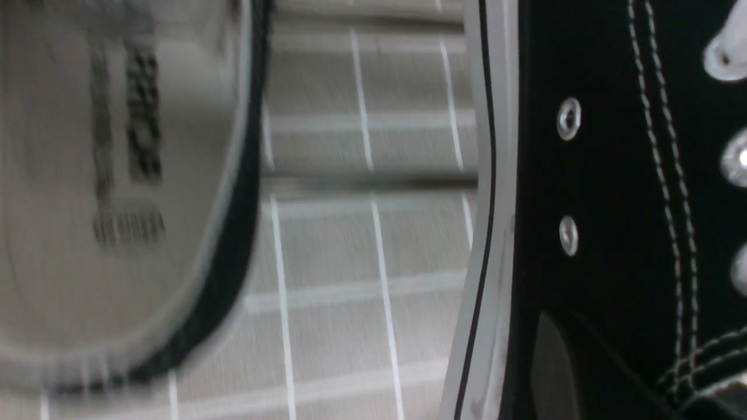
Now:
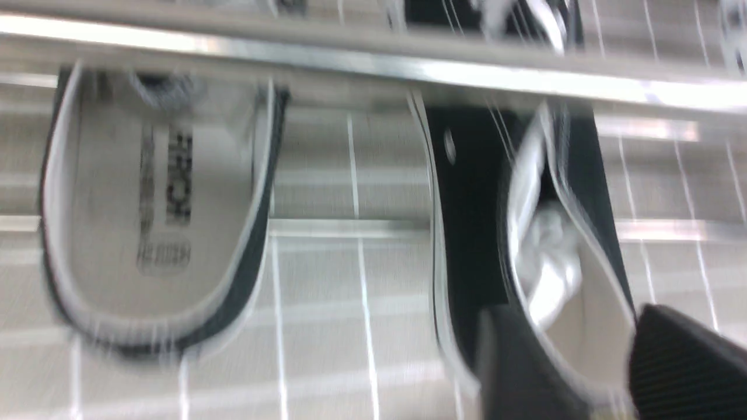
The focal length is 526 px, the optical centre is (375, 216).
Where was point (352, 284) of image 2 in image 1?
[368, 260]
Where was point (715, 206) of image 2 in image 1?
out of view
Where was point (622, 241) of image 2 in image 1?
hidden
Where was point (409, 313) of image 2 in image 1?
[433, 290]
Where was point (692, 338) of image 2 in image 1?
on the gripper
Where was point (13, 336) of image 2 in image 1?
out of view
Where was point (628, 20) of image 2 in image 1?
out of view
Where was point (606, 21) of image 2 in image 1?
out of view
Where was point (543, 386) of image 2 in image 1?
on the gripper
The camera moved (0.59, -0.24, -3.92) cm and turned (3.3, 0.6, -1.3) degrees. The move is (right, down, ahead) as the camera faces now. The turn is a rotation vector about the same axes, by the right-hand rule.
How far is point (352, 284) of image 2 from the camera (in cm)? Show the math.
In image 1: (368, 260)
Lens distortion: small
Corrected for the turn = (368, 260) rotated by (-3.3, -0.6, 1.3) degrees = (361, 290)
Shift in x = 361 − 352 = 9 px, too small to triangulate
Depth by eye ≈ 29.4 cm
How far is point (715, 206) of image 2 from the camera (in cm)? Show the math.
In image 1: out of view, so can't triangulate
Depth by eye ≈ 38.3 cm
